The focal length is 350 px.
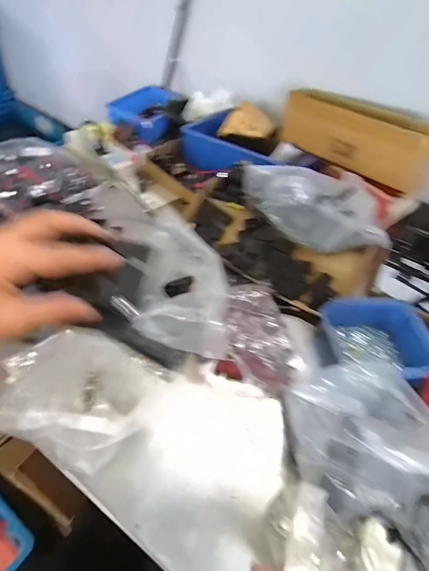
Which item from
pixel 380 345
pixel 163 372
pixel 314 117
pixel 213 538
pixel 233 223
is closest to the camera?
pixel 213 538

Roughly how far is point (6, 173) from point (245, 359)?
476 millimetres

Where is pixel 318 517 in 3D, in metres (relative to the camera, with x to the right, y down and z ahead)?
(0.100, 0.223, 0.332)

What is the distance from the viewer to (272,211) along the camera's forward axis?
57.3 cm

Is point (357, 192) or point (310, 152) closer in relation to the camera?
point (357, 192)

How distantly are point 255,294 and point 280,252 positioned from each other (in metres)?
0.10

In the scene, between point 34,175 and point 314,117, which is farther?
point 314,117

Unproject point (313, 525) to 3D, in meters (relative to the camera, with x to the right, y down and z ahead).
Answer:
(0.094, 0.230, 0.332)

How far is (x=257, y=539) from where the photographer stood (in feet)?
1.20

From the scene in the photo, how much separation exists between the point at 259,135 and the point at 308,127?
11.3 centimetres

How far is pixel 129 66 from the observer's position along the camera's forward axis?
1.48 m

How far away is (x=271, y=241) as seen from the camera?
1.946 feet

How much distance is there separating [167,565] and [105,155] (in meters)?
0.72

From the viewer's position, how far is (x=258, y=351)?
479mm

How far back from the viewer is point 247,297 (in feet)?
1.75

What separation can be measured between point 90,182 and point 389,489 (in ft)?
2.04

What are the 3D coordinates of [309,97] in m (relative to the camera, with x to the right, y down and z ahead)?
(0.190, -0.376, 0.693)

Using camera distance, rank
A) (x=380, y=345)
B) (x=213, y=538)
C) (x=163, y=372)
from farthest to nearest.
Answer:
(x=380, y=345) > (x=163, y=372) > (x=213, y=538)

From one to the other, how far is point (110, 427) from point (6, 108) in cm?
153.1

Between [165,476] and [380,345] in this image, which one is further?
[380,345]

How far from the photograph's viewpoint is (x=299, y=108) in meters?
0.71

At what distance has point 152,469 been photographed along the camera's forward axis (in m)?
0.40

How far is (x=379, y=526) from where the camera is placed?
391mm
